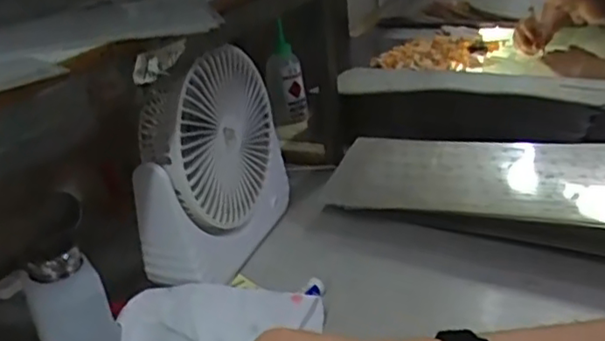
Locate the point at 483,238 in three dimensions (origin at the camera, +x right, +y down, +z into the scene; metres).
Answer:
(0.174, 0.065, 0.608)

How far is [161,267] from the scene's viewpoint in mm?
553

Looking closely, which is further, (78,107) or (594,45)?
(594,45)

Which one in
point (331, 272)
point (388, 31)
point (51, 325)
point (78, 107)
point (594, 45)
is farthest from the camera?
point (388, 31)

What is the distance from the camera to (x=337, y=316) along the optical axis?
1.974ft

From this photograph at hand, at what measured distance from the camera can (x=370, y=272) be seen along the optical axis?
1.972 ft

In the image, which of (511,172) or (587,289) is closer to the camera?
(587,289)

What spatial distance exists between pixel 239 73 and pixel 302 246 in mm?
189

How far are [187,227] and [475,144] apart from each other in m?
0.32

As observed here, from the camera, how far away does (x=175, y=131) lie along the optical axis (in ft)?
1.66

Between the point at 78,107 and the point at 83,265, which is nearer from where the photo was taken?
the point at 78,107

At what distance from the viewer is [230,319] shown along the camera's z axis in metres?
0.50

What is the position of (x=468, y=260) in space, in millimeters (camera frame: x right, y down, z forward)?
(155, 84, 589)

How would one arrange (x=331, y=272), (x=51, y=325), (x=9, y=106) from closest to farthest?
(x=9, y=106), (x=51, y=325), (x=331, y=272)

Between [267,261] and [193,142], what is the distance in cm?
16.1

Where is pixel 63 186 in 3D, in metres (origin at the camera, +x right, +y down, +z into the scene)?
(-0.288, 0.019, 0.759)

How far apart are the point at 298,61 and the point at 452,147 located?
1.137 ft

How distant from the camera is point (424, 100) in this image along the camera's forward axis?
814 millimetres

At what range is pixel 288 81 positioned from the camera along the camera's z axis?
984 millimetres

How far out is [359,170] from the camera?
674 mm

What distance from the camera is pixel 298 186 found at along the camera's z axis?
810mm

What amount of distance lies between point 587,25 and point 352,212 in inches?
42.00

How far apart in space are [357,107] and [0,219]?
441 millimetres
